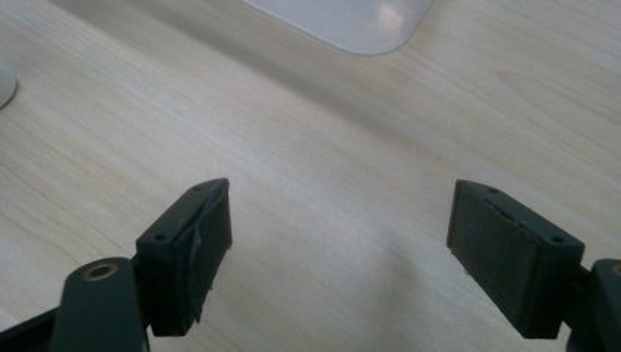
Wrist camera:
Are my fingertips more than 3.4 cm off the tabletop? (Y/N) N.
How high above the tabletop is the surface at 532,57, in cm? Roughly 0.0 cm.
